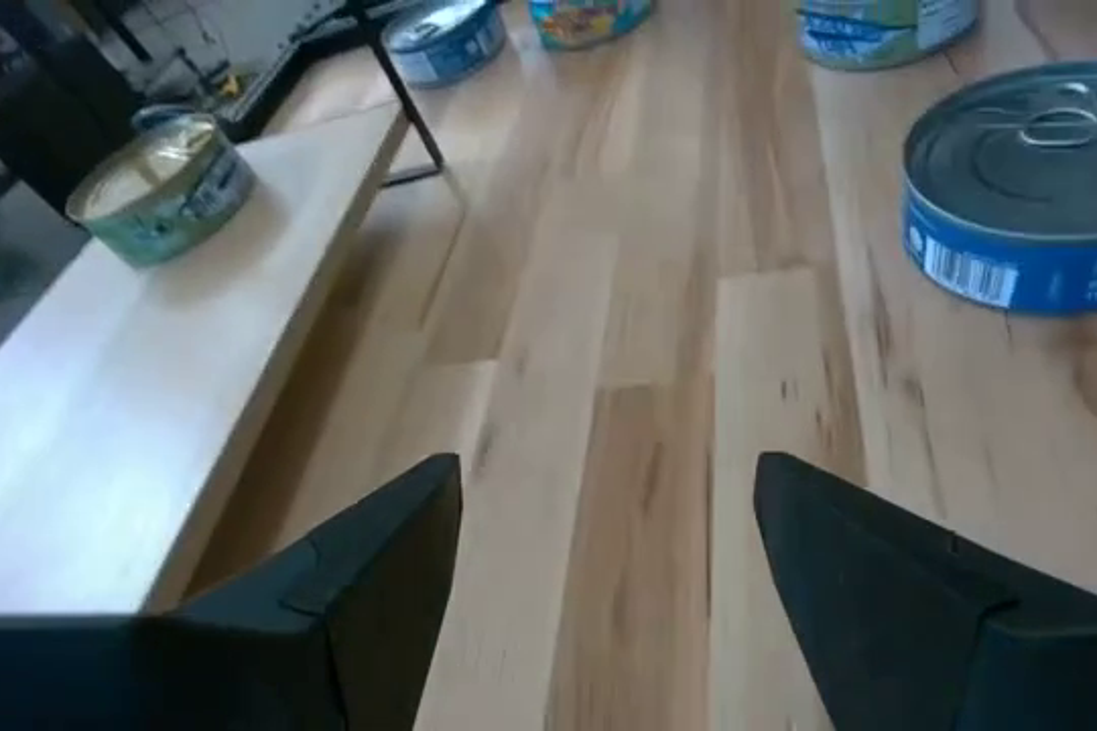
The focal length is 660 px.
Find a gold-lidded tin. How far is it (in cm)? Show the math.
Position in the image: (167, 189)
Endpoints: (102, 239), (230, 142)
Size in the image = √((230 - 102)² + (239 - 142)²) = 161 px
Real size ≈ 8.1 cm
Depth = focal length · real size / size in the image = 660 · 8.1 / 161 = 33.2 cm
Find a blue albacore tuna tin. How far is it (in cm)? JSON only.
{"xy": [1055, 153], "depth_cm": 19.8}
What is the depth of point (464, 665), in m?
0.195
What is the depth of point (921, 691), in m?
0.067
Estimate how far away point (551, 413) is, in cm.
24.4
